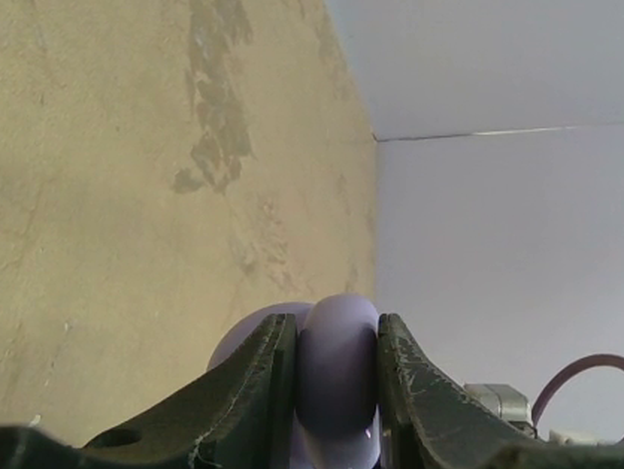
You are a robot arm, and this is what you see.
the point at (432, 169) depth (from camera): 37.1 inches.
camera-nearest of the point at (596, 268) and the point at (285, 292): The point at (285, 292).
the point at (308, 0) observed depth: 22.9 inches.
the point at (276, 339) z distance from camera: 4.7 inches.
